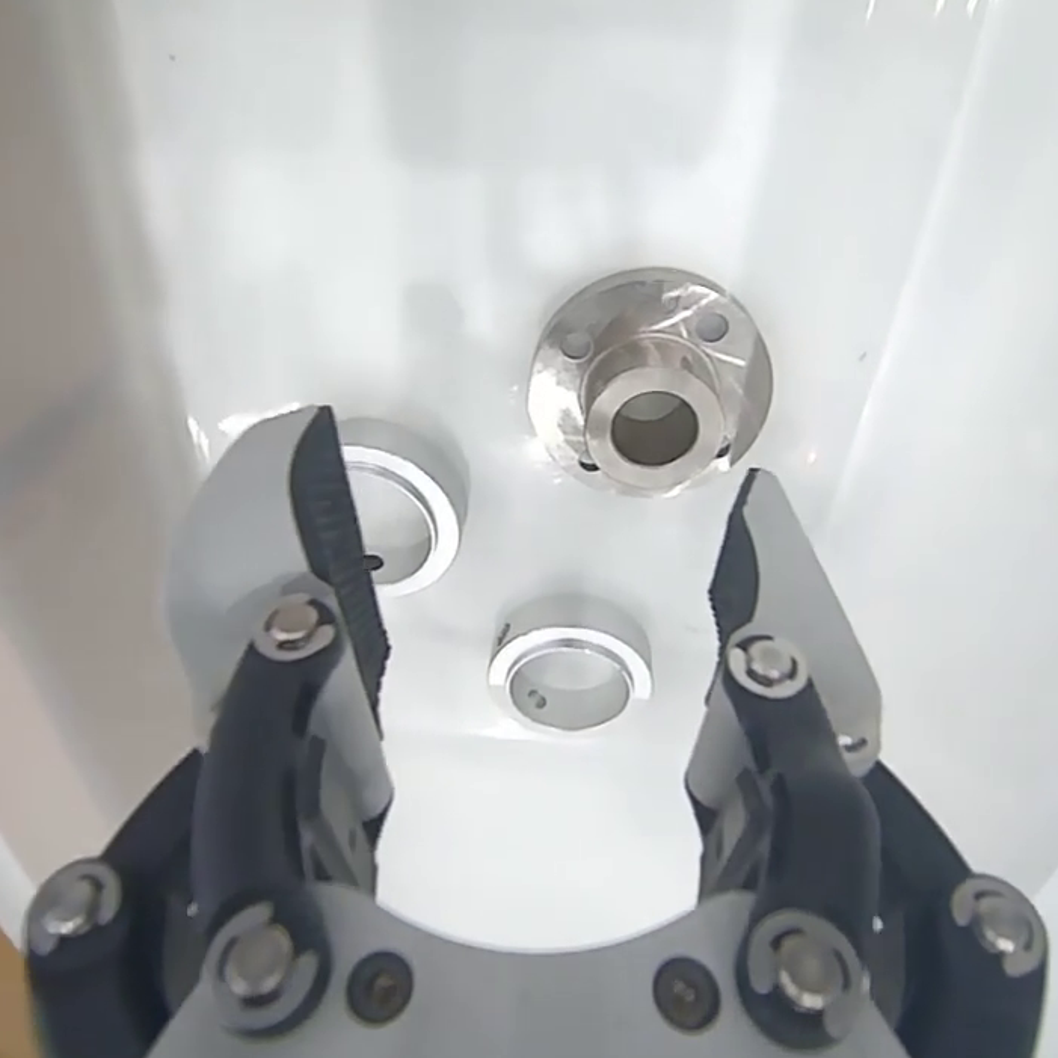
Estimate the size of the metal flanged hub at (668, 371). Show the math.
Physical size ≈ 5.5 cm
Edge pixels: (536, 428), (758, 334)
Size in pixels = √((758 − 536)² + (428 − 334)²) = 241 px
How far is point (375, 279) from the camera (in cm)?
16.5
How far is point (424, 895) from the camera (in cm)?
31.4
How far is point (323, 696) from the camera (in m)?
0.084
